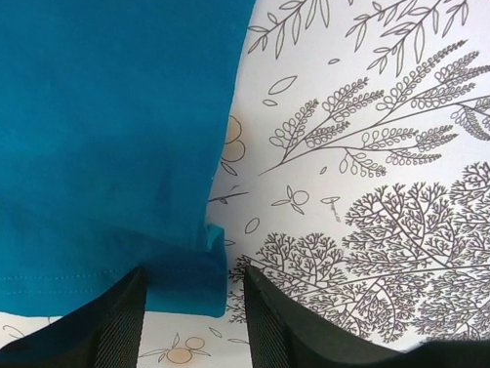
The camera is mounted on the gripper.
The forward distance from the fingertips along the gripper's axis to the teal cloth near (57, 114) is 0.02 m.
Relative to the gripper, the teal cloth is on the left.
